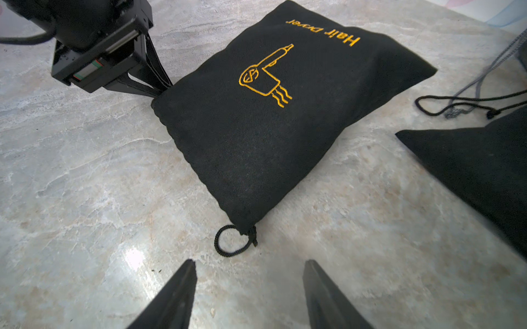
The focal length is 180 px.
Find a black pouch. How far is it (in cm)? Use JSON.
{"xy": [271, 114], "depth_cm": 17.5}
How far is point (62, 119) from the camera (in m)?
0.260
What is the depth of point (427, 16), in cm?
34.2
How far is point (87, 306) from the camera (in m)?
0.170
